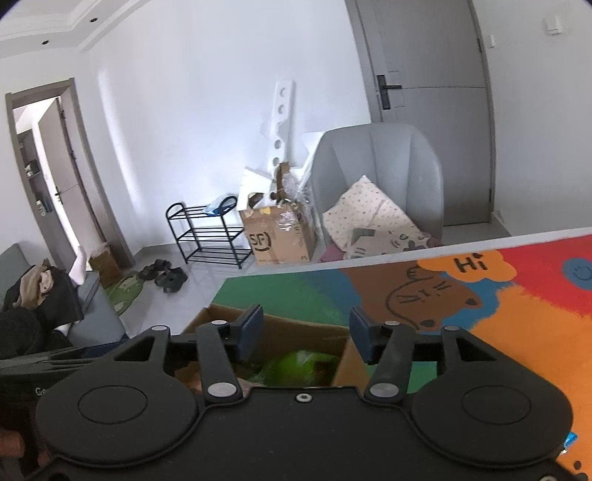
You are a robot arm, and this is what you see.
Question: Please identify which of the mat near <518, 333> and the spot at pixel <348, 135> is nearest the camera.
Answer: The mat near <518, 333>.

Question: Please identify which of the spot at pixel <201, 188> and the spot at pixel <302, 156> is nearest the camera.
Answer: The spot at pixel <302, 156>.

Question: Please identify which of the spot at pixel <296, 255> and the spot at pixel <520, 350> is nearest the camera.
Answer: The spot at pixel <520, 350>.

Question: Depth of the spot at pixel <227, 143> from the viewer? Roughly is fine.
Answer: Roughly 1.9 metres.

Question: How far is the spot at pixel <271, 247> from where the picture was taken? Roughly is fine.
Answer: Roughly 1.8 metres.

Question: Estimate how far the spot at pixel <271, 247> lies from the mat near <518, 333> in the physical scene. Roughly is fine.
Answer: Roughly 1.7 metres.

